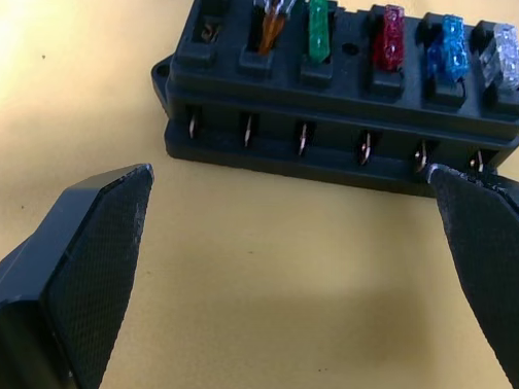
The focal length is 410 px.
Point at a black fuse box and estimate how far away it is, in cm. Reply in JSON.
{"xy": [342, 120], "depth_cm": 10.9}
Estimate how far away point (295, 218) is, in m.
0.116
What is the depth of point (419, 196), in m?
0.120
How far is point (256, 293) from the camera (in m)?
0.103
